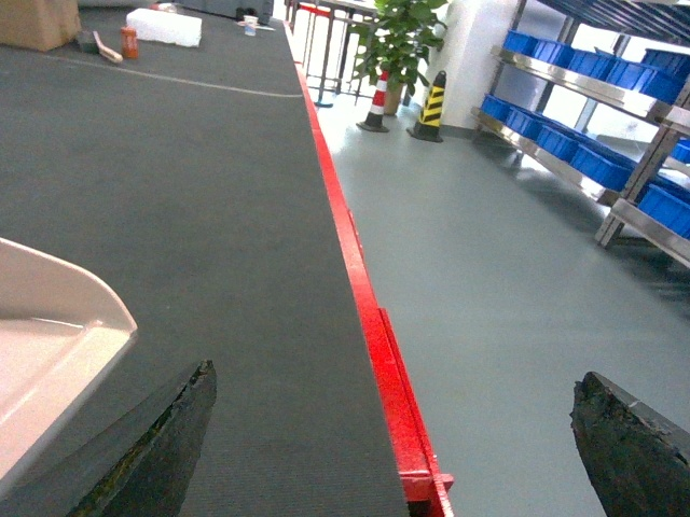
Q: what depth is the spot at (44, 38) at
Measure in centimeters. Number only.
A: 118.6
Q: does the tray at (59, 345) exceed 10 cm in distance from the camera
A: Yes
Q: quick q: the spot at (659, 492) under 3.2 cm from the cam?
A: No
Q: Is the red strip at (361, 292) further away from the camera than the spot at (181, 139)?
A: No
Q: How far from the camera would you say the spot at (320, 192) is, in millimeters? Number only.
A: 819
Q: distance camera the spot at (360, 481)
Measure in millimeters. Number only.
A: 354
